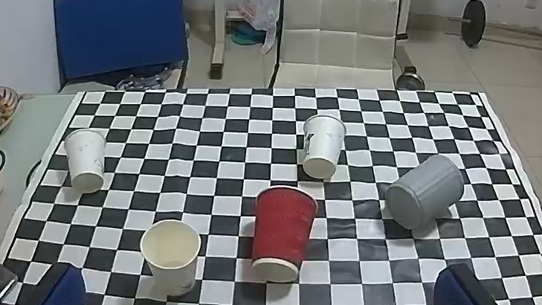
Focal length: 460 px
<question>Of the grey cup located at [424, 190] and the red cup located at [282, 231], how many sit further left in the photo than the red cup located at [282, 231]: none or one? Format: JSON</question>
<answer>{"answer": "none"}</answer>
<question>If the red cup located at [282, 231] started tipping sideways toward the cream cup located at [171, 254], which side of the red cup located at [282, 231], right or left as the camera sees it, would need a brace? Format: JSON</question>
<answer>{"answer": "left"}</answer>
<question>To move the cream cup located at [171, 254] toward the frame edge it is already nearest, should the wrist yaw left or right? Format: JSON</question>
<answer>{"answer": "right"}</answer>
